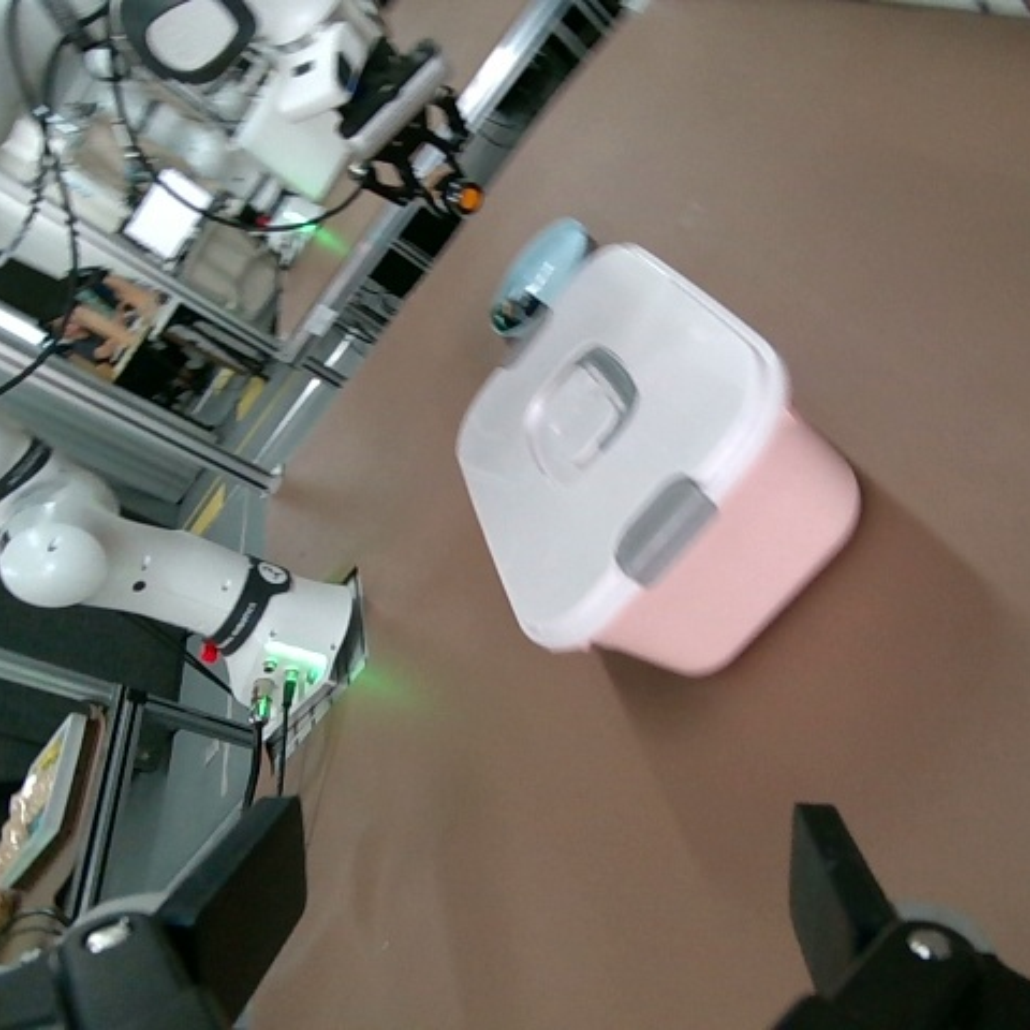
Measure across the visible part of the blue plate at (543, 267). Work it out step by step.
Real size ≈ 18.4 cm
Opposite edges: (498, 332), (578, 221)
Apparent size = √((578 − 498)² + (332 − 221)²) = 137 px
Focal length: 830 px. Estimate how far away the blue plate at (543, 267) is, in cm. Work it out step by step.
Distance from the camera = focal length × real size ÷ apparent size = 830 × 18.4 ÷ 137 = 111.5 cm
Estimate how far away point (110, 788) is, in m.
1.57
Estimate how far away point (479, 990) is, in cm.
63.2
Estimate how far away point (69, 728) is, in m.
1.69
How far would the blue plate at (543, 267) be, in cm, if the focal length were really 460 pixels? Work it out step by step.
Distance from the camera = focal length × real size ÷ apparent size = 460 × 18.4 ÷ 137 = 61.8 cm
